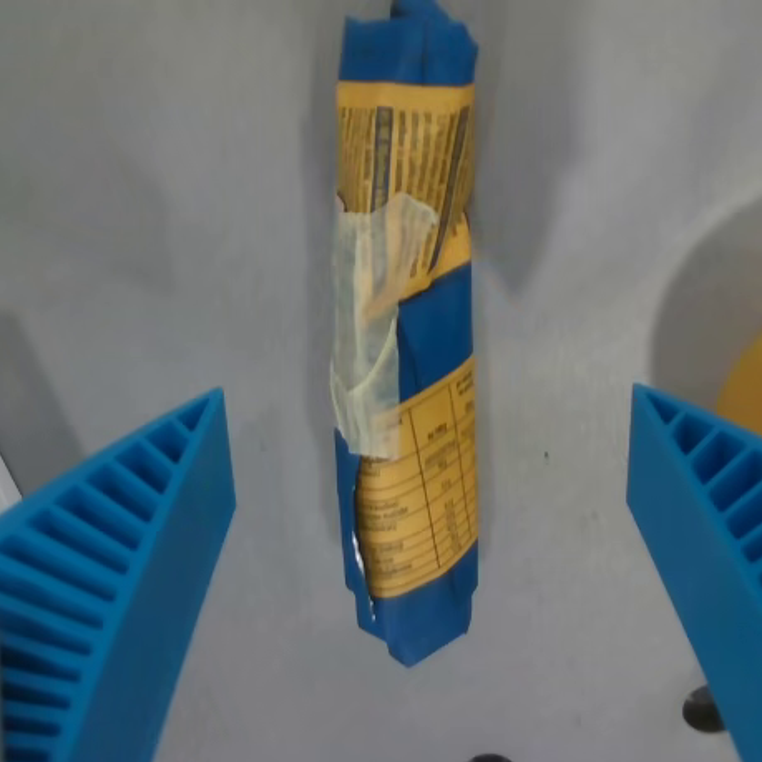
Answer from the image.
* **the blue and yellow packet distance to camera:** 0.24 metres
